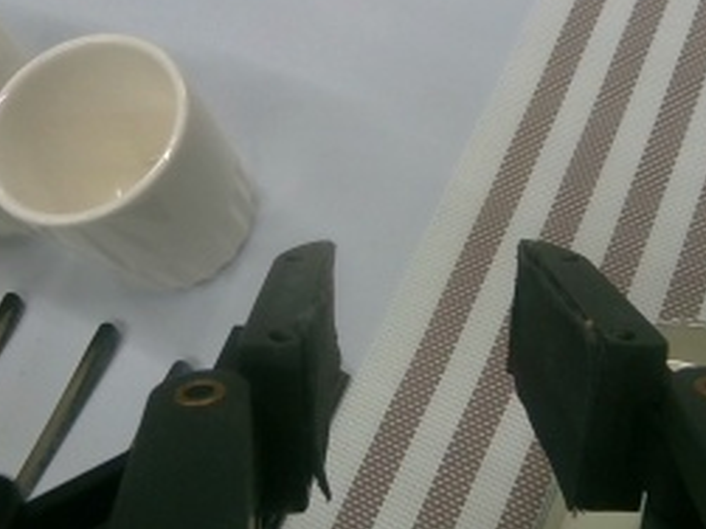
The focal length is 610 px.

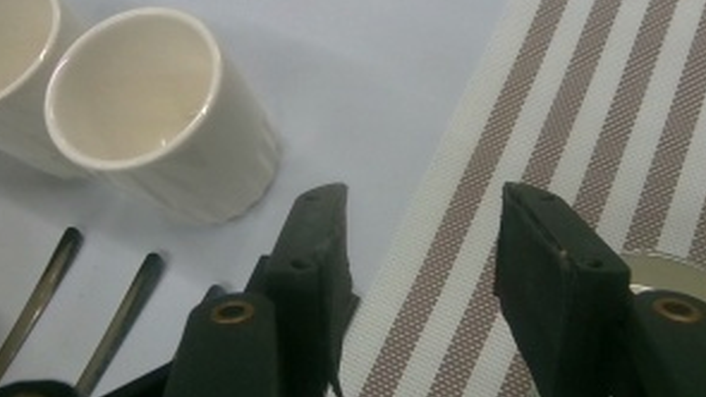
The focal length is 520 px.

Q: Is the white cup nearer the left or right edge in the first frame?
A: Left
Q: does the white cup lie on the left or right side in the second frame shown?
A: Left
